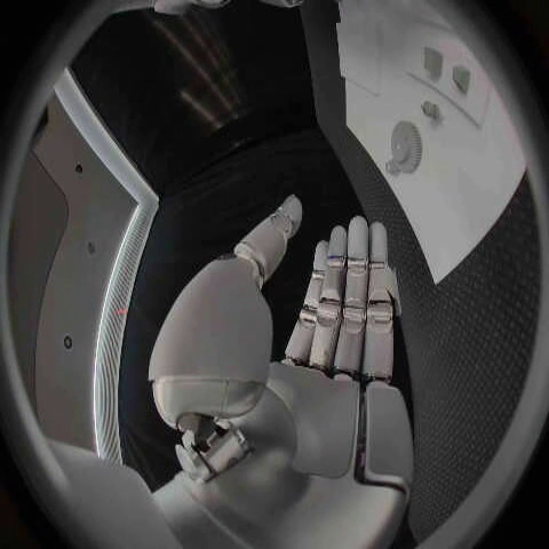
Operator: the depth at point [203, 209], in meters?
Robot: 1.173
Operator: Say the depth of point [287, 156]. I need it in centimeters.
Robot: 116.0
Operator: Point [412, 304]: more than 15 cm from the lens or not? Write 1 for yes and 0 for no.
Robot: 1
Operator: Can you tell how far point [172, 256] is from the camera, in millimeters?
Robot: 1088
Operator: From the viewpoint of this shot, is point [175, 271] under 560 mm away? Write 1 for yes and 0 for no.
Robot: 0
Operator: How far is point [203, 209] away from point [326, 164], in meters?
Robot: 1.037
